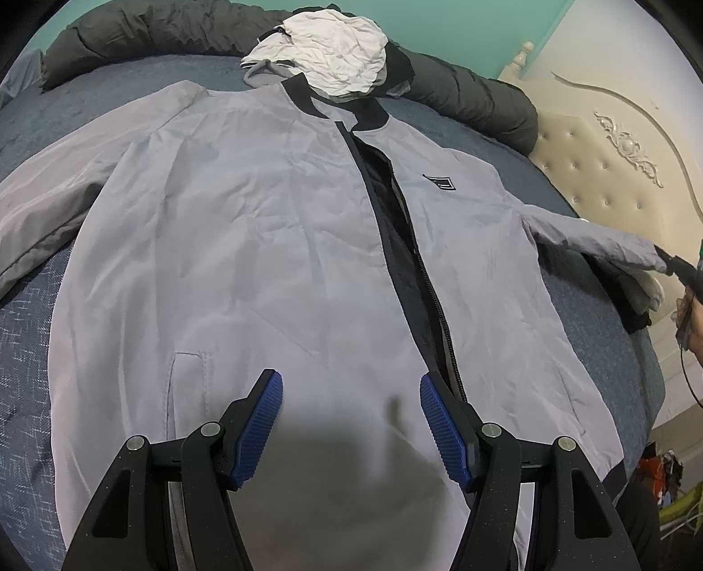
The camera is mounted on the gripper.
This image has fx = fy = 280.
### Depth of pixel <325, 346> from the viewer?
5.9 in

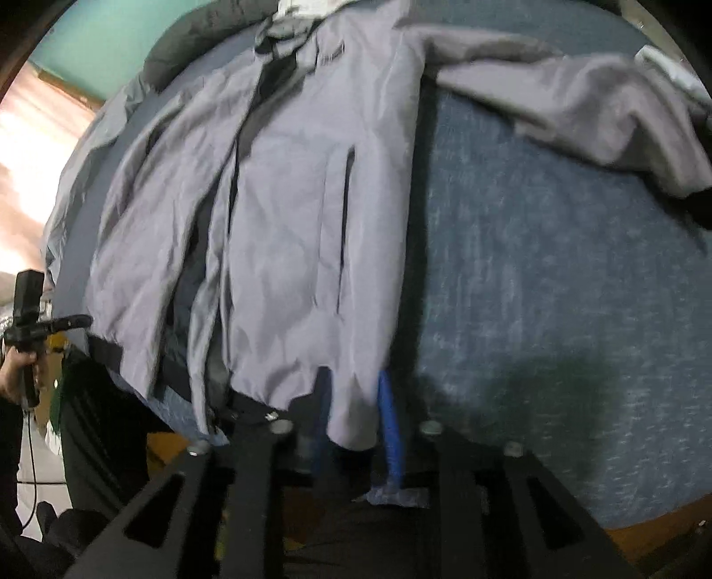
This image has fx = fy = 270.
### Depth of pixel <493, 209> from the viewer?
6.0 in

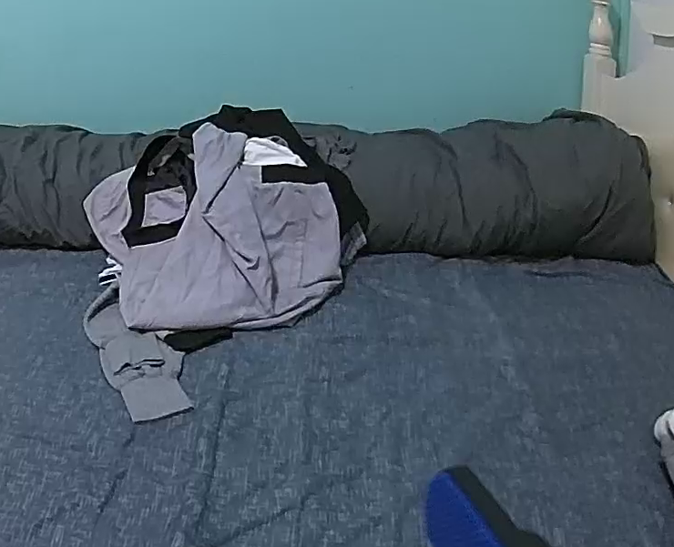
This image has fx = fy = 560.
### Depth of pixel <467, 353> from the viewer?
31.5 in

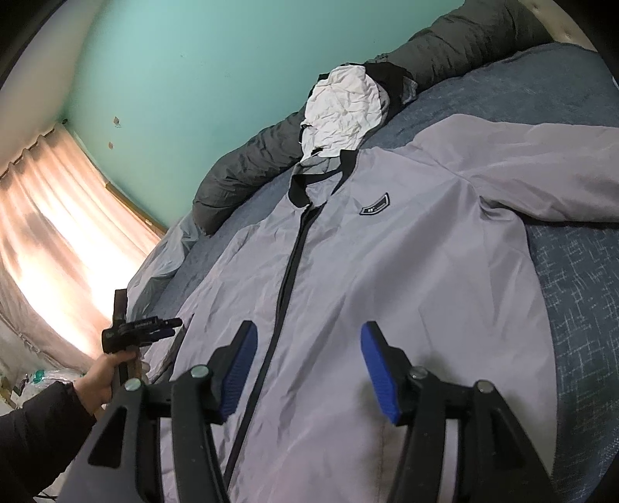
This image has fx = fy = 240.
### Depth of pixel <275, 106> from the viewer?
36.8 in

